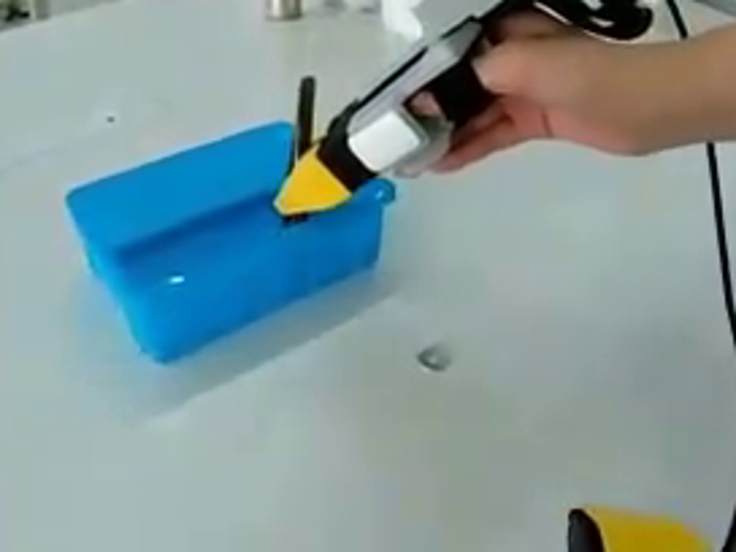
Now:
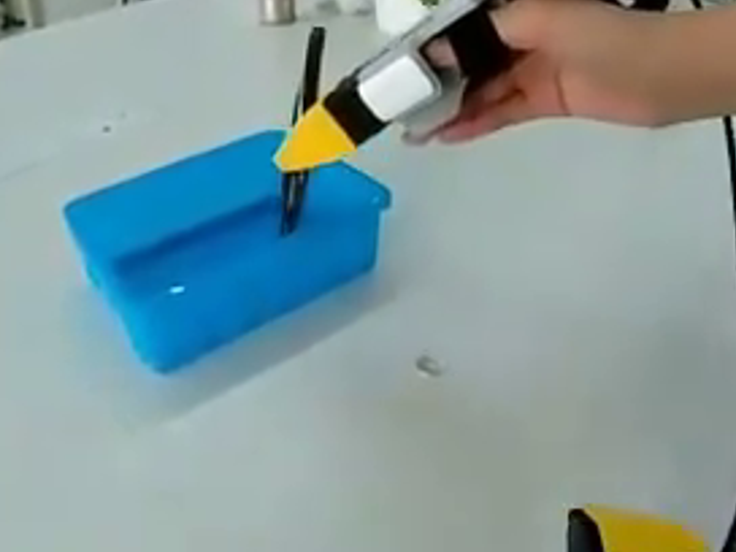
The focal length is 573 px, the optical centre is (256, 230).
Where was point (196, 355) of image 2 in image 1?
[196, 346]
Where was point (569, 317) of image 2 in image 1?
[570, 316]
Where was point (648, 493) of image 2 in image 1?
[646, 491]
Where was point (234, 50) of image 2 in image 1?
[238, 44]
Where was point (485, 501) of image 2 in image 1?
[484, 498]
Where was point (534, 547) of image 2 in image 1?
[532, 545]
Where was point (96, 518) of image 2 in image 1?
[92, 507]
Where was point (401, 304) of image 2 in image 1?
[403, 299]
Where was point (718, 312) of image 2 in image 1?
[718, 315]
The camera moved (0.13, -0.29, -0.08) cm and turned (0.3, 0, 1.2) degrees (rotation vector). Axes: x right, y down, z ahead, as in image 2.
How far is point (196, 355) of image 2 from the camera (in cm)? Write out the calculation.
In image 1: (196, 346)
Lens distortion: small
With the camera's turn undone = (196, 346) rotated by (-0.3, 0, -1.2) degrees = (198, 350)
Disparity in y = 350 - 355 = -5 px, too small to triangulate
Depth by eye ≈ 30.5 cm
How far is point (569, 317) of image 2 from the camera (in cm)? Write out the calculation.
In image 1: (570, 316)
Lens distortion: too large to triangulate
Depth by eye ≈ 30.4 cm
